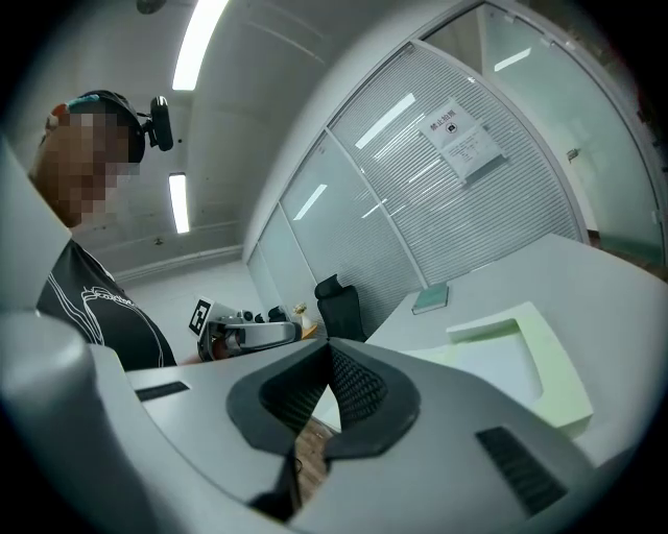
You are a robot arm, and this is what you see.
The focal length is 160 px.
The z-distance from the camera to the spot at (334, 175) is 1.4 metres.
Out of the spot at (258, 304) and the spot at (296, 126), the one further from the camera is the spot at (258, 304).
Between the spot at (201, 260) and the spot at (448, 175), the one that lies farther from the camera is the spot at (201, 260).
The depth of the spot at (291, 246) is 2.0 metres.
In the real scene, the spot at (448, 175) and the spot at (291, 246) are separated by 1.8 metres, point to point.
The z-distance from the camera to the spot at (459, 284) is 0.7 metres.
